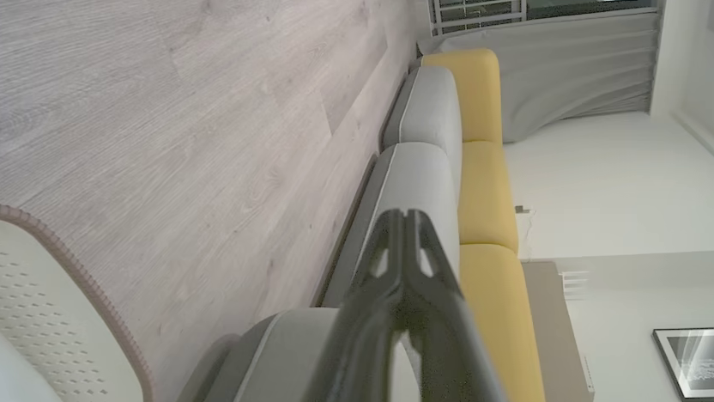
Going straight from the surface at (213, 74) to the surface at (604, 374) covers 2.18 m.
Measured from the camera, the surface at (456, 126) is 2.30 m away.
In this image, the depth of the surface at (412, 8) is roughly 3.36 m.
The camera is separated from the surface at (518, 59) by 3.38 m.
The surface at (69, 344) lies at roughly 0.44 m from the camera.
The range from the camera to the surface at (213, 74) is 0.84 m.
Measured from the camera, the surface at (604, 374) sits behind the surface at (148, 255) by 1.30 m.
